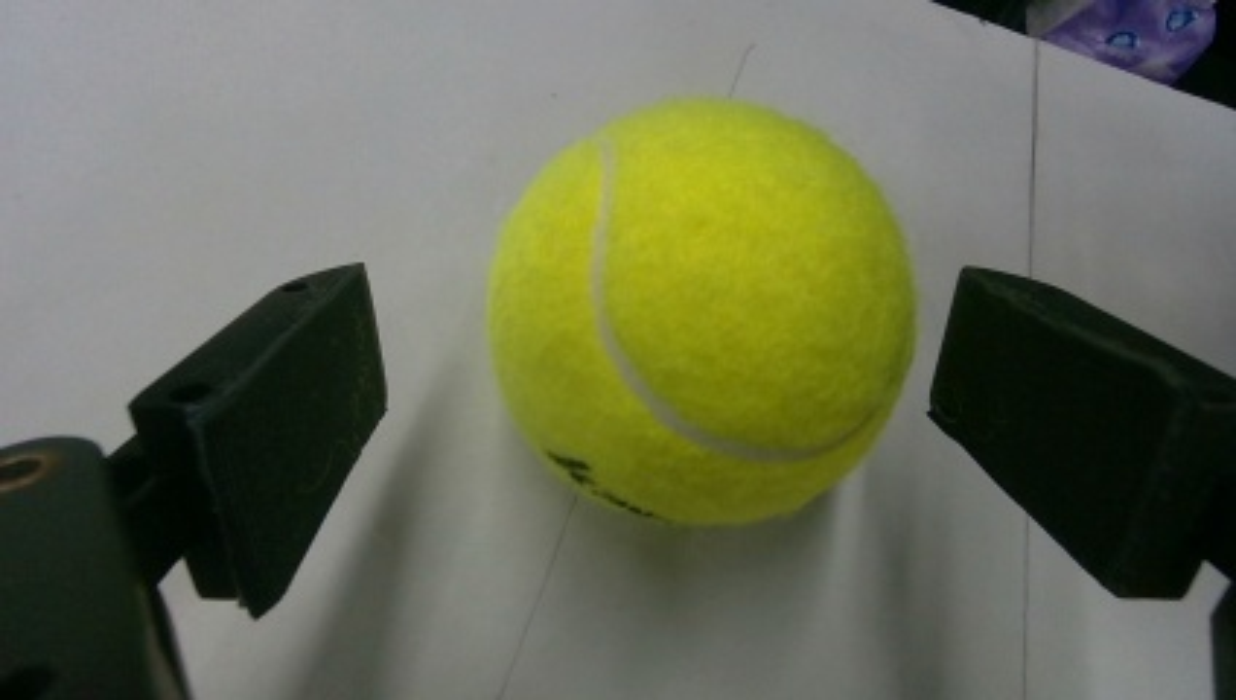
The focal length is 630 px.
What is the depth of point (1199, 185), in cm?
20.8
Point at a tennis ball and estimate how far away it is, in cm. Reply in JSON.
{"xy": [701, 284], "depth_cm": 7.4}
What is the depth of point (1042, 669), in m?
0.12
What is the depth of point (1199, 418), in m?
0.05
